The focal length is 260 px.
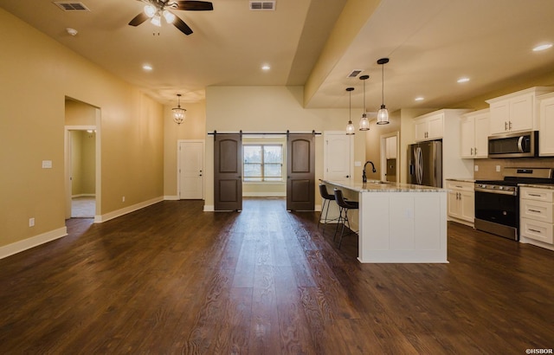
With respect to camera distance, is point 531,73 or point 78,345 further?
point 531,73

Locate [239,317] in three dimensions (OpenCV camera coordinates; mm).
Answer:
(-300, 1112, 2045)

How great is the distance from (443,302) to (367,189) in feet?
4.70

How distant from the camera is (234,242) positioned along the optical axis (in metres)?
4.06

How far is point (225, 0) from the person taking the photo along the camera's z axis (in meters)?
3.29

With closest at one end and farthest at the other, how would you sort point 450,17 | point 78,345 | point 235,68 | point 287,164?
1. point 78,345
2. point 450,17
3. point 235,68
4. point 287,164

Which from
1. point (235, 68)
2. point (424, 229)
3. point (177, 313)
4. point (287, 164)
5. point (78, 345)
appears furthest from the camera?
point (287, 164)

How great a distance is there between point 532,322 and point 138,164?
7903 mm

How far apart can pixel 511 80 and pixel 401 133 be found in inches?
99.8

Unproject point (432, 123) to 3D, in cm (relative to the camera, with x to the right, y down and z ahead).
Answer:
(367, -128, 607)

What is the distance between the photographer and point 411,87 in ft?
16.3

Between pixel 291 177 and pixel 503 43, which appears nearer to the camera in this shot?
pixel 503 43

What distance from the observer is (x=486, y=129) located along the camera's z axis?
5.11 meters

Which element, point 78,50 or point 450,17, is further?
point 78,50

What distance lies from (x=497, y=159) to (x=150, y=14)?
6.49 metres

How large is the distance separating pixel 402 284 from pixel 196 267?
2.27 metres

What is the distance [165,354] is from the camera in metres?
1.62

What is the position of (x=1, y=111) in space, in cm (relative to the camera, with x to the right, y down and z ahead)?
(-370, -89, 345)

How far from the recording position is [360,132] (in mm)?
6961

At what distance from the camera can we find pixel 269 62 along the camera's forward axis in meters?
5.25

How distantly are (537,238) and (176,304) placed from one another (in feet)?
16.5

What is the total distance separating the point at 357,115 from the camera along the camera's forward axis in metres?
6.84

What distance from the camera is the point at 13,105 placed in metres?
3.60
